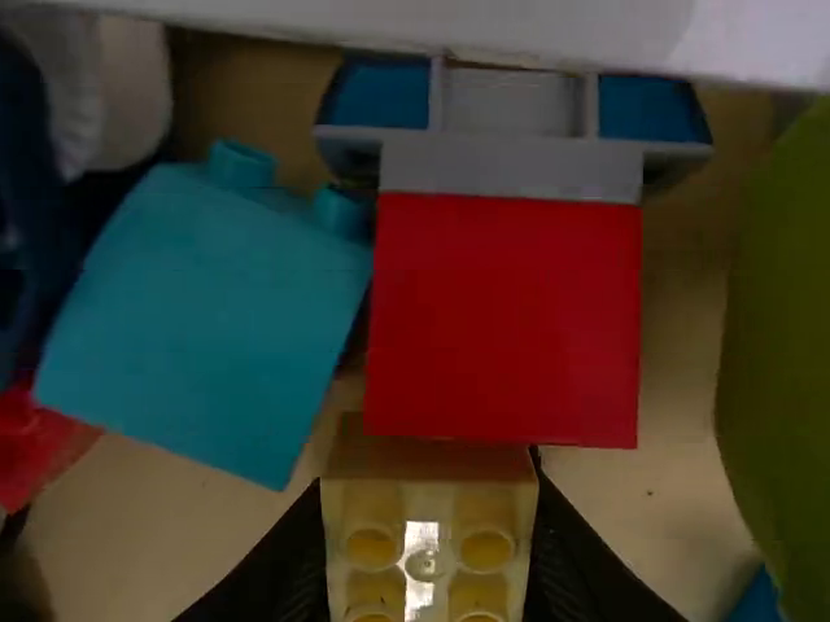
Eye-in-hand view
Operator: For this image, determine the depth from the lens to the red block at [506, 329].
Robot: 60 mm.
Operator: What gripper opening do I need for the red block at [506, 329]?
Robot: 32 mm.
